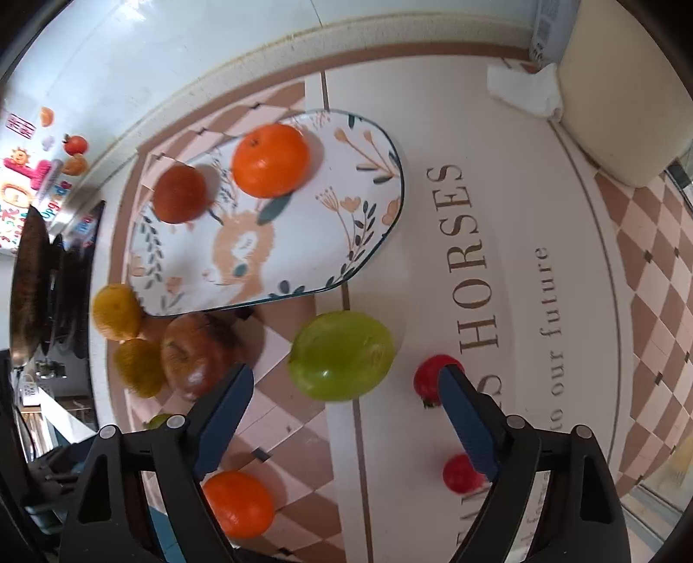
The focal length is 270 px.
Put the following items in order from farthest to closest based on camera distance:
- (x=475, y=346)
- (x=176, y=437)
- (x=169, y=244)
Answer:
(x=169, y=244) > (x=475, y=346) > (x=176, y=437)

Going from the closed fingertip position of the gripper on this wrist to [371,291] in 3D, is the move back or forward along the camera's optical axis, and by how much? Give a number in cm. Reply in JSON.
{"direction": "forward", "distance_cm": 5.7}

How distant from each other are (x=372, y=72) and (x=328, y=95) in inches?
2.35

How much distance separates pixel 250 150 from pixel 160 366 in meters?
0.20

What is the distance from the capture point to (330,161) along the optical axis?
0.656 ft

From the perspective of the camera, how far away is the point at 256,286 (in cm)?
18.7

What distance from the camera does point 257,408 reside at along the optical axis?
19.3cm

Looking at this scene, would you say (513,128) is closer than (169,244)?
Yes

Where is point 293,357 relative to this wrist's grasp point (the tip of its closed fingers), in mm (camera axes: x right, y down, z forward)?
(-31, 0, 20)

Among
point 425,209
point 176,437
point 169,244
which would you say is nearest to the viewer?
point 176,437

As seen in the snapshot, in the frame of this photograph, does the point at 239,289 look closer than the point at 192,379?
No

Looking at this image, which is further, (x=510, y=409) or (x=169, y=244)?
(x=169, y=244)

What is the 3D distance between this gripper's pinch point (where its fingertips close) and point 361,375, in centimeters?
1.5

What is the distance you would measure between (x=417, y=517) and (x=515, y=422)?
15.9 cm

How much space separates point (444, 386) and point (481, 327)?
81 mm

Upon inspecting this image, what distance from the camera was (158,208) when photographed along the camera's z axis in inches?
7.38

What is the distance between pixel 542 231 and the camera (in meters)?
0.16

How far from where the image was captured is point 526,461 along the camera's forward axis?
5.0cm

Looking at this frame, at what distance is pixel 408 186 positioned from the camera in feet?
0.63

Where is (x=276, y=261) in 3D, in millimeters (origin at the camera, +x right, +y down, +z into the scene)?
(-52, -24, 197)

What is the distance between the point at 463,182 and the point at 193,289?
243 mm

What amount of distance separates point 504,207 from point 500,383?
0.13 m

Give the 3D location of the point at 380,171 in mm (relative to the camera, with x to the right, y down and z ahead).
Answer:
(26, -88, 177)

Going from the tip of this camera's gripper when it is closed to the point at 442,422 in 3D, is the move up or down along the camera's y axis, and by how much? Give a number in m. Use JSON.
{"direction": "down", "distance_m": 0.052}

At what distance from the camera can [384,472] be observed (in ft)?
0.54

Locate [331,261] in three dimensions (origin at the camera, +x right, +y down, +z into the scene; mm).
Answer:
(-9, -22, 181)

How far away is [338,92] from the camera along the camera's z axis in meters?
0.22
